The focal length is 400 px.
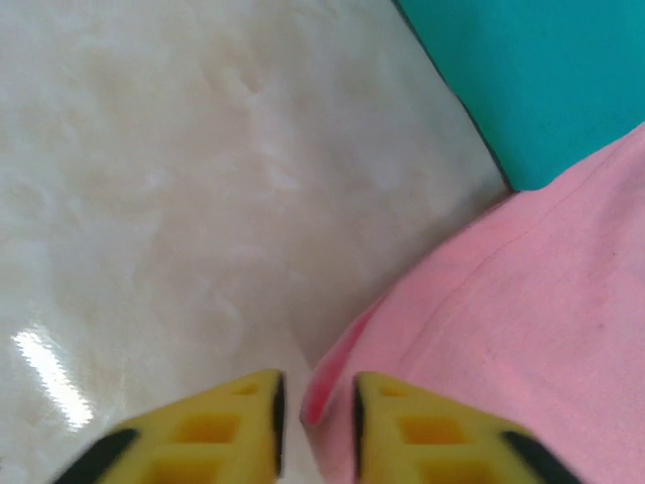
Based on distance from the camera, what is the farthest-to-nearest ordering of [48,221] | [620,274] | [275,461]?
[620,274] → [48,221] → [275,461]

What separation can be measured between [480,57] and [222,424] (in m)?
0.125

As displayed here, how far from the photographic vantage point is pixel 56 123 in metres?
0.115

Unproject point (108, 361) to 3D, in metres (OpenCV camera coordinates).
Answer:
(-0.061, 0.034, 0.115)

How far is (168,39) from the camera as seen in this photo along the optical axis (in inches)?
4.90

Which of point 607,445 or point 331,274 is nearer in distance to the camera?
point 331,274

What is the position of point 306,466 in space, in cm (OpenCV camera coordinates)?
(-0.3, 7.1, 12.7)

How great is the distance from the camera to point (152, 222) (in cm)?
12.0

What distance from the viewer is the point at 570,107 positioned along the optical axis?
12.0 cm

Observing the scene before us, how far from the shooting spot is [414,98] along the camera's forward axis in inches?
5.67

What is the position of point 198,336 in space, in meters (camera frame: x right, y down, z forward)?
(-0.036, 0.028, 0.121)

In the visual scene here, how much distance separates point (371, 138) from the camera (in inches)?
5.48

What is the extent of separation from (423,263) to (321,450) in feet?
0.228

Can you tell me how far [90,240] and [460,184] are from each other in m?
0.126

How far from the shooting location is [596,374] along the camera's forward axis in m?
0.157

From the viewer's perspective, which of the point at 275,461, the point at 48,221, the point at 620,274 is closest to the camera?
the point at 275,461

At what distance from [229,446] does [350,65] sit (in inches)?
4.93

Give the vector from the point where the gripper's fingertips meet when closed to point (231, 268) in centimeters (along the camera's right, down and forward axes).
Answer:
(-2.7, -2.7, 3.1)

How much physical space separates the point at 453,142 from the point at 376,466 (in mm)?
121

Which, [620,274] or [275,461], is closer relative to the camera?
[275,461]

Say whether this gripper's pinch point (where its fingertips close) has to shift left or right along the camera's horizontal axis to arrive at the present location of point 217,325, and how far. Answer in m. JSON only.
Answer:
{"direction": "left", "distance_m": 0.031}

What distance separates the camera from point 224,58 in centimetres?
12.8

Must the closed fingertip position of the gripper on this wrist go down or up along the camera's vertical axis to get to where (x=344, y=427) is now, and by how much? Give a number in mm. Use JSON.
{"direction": "down", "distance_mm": 17}

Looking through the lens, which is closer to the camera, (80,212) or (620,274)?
(80,212)

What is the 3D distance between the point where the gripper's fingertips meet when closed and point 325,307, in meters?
0.040

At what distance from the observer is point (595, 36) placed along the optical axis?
0.393 ft
